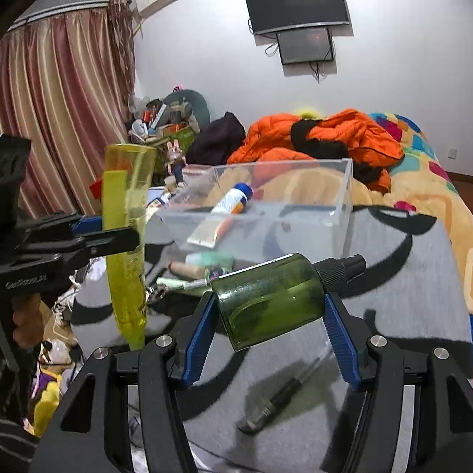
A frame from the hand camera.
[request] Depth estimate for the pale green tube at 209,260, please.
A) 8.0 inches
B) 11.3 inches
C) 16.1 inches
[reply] B)
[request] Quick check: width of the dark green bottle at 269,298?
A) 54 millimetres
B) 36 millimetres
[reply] B)
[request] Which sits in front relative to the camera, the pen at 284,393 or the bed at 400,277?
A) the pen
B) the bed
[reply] A)
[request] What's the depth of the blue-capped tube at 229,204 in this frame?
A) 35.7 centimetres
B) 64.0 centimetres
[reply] A)
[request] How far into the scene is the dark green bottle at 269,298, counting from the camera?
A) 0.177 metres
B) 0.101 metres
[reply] B)
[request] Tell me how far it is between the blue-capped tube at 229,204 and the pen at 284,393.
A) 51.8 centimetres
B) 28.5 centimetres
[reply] B)
